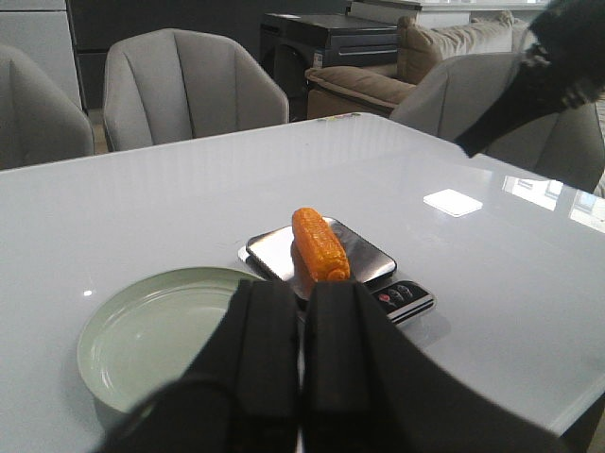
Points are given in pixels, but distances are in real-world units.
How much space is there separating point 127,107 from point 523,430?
4.015 feet

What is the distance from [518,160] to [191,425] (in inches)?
47.80

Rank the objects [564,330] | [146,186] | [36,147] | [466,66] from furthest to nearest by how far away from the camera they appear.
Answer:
[466,66] → [36,147] → [146,186] → [564,330]

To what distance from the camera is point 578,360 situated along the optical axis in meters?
0.467

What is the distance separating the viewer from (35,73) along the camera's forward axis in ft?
3.441

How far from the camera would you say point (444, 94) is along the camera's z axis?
1206 millimetres

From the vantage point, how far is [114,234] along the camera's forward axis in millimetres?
643

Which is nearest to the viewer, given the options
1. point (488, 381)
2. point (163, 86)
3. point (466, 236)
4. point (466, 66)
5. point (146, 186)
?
point (488, 381)

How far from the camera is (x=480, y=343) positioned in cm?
48.1

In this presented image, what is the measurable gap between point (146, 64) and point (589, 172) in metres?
1.106

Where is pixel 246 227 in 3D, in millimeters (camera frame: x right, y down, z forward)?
(-83, 32, 672)

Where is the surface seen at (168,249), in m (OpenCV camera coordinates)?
(-0.178, 0.058, 0.614)

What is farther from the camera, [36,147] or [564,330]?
[36,147]

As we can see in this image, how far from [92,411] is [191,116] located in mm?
1047

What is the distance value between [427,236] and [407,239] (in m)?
0.033

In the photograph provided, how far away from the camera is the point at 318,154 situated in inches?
37.70

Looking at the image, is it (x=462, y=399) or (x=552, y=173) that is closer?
(x=462, y=399)

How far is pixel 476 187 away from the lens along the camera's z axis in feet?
2.769

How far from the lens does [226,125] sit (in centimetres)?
135.6

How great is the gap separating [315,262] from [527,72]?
0.857 feet

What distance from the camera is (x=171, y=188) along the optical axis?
782 mm

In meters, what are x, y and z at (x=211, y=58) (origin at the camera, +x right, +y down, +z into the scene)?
(-0.259, -0.414, 1.312)
